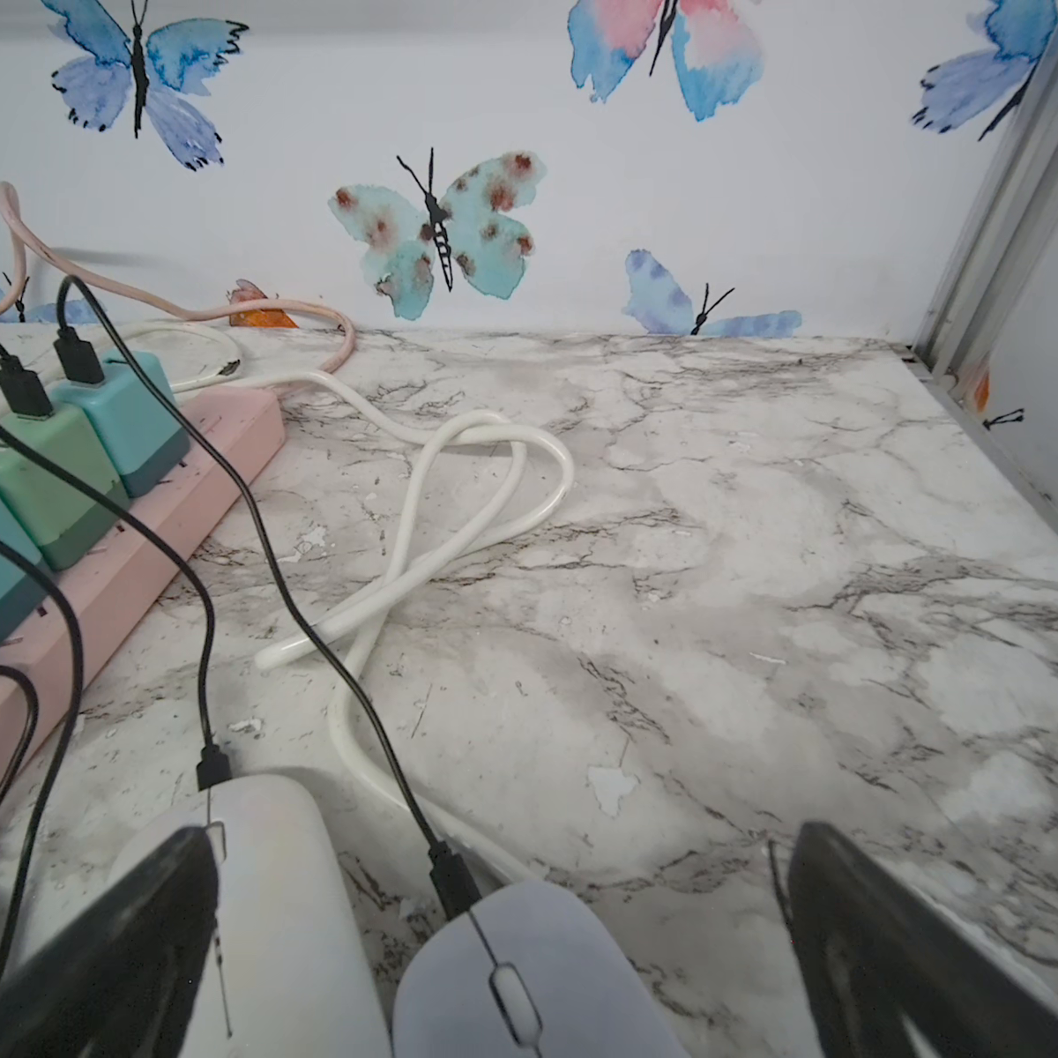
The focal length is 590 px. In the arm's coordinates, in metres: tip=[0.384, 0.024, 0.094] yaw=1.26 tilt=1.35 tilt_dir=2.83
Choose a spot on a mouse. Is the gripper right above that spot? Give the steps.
Mouse: at (538, 984)
Where the gripper would land: (489, 980)
Gap right in the image ~ 0.011 m
Gap up in the image ~ -0.001 m
Image right, in the arm's axes = (cos(yaw), sin(yaw)) = (cos(1.26), sin(1.26)) = (0.306, 0.952)
Image up, in the arm's axes = (-sin(yaw), cos(yaw)) = (-0.952, 0.306)
Move = gap right * image right + gap up * image up = 0.011 * (0.306, 0.952) + (-0.001) * (-0.952, 0.306) = (0.004, 0.010) m
Goal = tip + move = (0.384, 0.024) + (0.004, 0.010) = (0.388, 0.034) m
Length of the move = sqrt(0.004**2 + 0.010**2) = 0.011 m
Lined up (within 0.02 m)? 0.011 < 0.02, so yes
